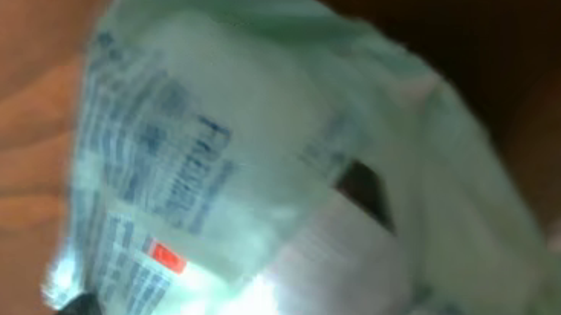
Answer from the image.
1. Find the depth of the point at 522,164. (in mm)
71 mm.
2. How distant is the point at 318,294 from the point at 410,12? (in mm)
40 mm.
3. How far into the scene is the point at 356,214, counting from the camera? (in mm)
65 mm.
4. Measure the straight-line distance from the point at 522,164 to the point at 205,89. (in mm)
45 mm.
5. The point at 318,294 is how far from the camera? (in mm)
71 mm.
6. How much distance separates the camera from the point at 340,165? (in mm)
64 mm.
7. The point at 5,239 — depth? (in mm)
191 mm.
